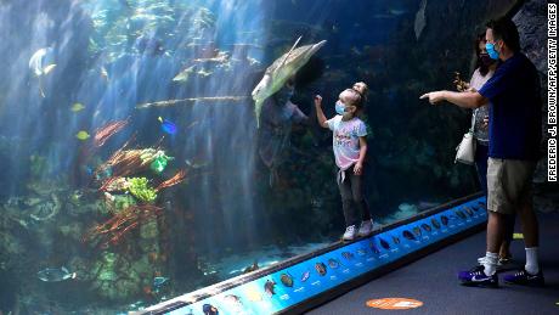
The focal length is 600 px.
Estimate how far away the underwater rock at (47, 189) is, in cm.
334.6
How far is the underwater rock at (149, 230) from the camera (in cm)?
396.1
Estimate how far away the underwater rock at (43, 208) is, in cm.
335.7
